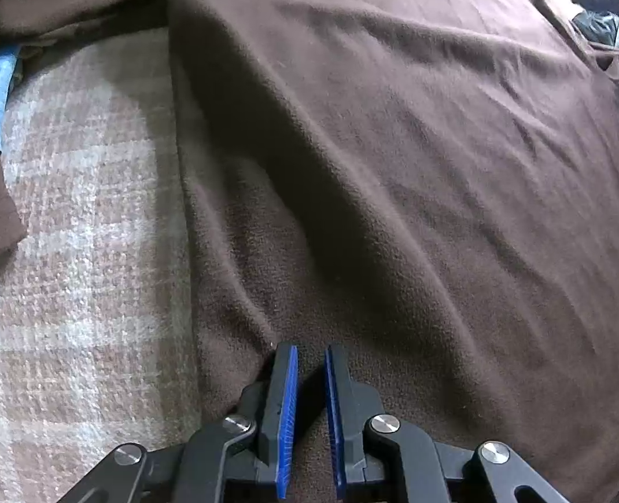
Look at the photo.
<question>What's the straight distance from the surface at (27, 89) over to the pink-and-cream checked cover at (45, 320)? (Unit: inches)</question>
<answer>That's roughly 5.1 inches.</answer>
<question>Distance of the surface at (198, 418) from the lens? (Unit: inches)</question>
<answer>Roughly 4.2 inches.</answer>
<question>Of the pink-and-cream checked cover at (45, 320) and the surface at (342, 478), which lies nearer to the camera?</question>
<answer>Should be the surface at (342, 478).</answer>
